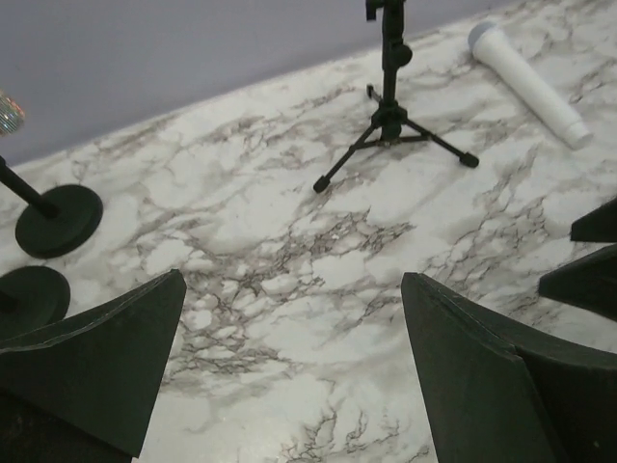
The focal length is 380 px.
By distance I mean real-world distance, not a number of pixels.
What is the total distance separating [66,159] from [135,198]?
0.515 feet

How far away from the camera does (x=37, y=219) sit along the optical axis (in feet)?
1.568

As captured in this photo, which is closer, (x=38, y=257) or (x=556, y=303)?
(x=556, y=303)

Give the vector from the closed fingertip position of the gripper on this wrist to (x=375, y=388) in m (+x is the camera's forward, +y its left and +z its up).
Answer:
(0.198, -0.066, -0.121)

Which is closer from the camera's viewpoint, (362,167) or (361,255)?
(361,255)

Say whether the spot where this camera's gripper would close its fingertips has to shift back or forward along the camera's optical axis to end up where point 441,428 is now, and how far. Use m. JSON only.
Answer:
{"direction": "back", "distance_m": 0.040}

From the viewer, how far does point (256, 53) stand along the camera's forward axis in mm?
562

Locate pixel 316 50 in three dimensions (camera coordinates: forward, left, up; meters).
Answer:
(0.589, -0.009, 0.291)

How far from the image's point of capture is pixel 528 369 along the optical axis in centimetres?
6.7

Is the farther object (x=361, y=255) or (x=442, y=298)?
(x=361, y=255)

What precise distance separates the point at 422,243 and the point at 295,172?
0.185 m

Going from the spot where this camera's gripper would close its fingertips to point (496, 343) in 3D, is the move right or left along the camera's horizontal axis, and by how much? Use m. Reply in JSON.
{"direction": "right", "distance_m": 0.046}

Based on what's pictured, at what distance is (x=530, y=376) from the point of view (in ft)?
0.217

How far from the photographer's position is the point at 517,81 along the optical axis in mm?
499

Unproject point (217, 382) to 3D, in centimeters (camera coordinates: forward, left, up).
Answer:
(36.6, 9.1, -14.2)

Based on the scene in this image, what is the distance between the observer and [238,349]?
0.380 metres

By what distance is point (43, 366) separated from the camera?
0.230 ft

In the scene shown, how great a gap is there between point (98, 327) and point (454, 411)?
93mm

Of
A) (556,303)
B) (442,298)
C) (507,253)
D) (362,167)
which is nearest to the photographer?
(442,298)

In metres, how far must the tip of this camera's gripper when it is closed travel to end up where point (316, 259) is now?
0.273

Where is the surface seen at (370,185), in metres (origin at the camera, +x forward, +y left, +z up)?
(0.465, -0.073, 0.062)

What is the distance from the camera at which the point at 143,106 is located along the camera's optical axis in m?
0.569

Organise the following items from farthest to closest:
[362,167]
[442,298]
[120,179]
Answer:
[120,179]
[362,167]
[442,298]

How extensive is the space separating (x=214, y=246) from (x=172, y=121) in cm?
24.7

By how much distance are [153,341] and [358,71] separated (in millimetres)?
556

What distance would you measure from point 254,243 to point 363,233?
127mm

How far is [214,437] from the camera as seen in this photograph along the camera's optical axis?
13.43 inches
